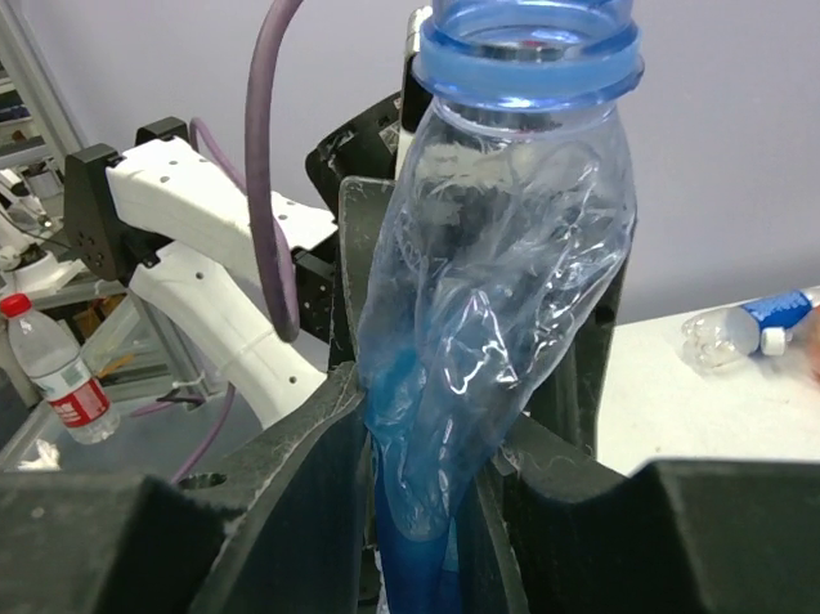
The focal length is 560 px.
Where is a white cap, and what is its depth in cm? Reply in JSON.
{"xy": [773, 337], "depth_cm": 61.6}
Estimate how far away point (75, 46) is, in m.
0.600
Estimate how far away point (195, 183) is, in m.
0.395
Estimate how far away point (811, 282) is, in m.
0.792
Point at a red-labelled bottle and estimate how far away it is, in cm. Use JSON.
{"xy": [45, 346], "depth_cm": 71.6}
